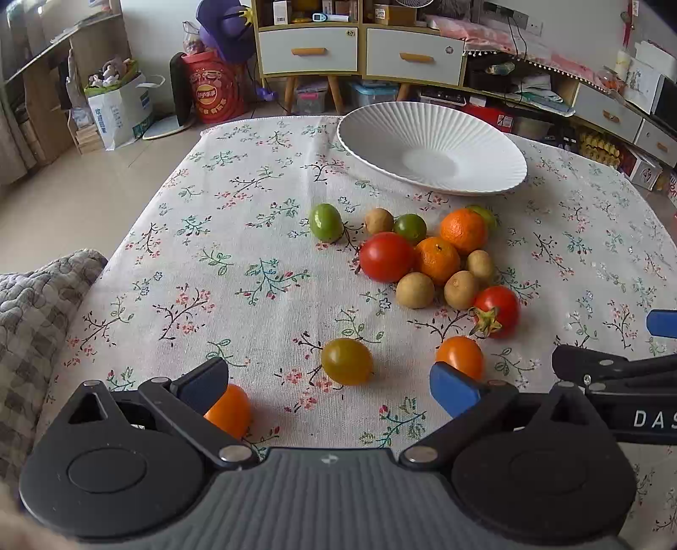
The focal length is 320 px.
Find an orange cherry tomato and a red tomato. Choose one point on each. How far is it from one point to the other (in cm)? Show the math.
Orange cherry tomato: at (459, 352), depth ≈ 17.2 cm
Red tomato: at (386, 257), depth ≈ 21.1 cm
Offset in the image plane ≈ 7.0 cm
Depth offset = 21.1 - 17.2 = 3.9 cm
Straight-line distance = sqrt(offset in the image plane^2 + depth offset^2) = sqrt(7.0^2 + 3.9^2) = 8.0 cm
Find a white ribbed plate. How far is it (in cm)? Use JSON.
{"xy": [436, 147], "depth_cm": 33.8}
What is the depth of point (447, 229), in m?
0.228
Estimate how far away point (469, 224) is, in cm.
21.9
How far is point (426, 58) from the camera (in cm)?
86.5
